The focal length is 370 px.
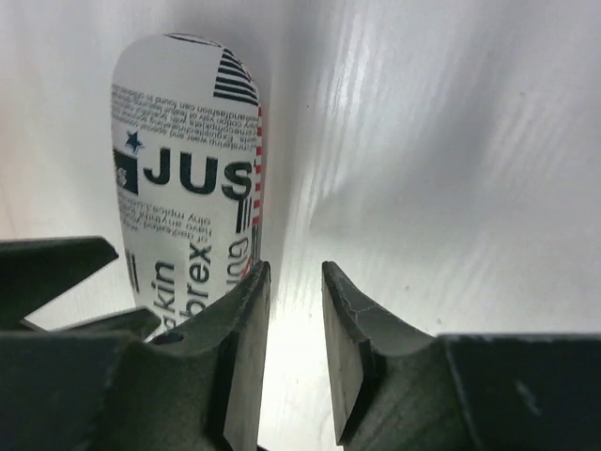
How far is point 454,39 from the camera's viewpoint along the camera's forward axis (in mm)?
116

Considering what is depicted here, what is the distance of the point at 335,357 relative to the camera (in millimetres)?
99

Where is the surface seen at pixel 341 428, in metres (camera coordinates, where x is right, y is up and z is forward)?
(0.010, -0.048, 0.086)

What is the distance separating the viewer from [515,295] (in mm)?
143

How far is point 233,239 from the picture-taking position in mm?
150

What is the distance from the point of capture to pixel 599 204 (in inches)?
4.70

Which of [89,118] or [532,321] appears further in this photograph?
[89,118]

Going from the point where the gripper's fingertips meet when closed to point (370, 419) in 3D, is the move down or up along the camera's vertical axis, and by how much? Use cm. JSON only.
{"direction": "down", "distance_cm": 1.7}

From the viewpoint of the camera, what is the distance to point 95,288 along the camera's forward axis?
0.842ft

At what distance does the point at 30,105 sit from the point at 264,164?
148 mm

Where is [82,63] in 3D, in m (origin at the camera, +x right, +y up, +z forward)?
(-0.107, 0.080, 0.178)

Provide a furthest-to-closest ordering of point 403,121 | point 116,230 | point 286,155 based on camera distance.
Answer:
point 116,230, point 286,155, point 403,121

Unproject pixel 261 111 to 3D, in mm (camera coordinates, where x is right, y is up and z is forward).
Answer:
(-16, 48, 152)

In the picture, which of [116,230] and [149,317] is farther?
[116,230]

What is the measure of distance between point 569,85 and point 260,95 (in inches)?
4.17

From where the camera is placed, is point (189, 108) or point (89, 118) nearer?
point (189, 108)

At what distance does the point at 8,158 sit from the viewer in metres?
0.232

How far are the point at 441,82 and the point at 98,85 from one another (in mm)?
160

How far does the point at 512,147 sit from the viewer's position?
0.401 ft

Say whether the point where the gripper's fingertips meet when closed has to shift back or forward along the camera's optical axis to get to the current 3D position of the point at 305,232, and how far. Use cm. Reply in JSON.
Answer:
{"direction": "forward", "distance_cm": 1.9}

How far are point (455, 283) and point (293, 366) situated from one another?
0.107 meters

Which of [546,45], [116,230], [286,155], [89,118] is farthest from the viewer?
[116,230]

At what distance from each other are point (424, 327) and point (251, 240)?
0.087 meters

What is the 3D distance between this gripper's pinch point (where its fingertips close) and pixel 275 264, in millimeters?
35

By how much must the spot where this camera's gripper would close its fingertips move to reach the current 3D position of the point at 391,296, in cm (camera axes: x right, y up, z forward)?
(4.3, -1.5, 1.6)

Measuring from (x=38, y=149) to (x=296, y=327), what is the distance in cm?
18.6

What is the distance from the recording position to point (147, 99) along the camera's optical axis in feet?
0.429
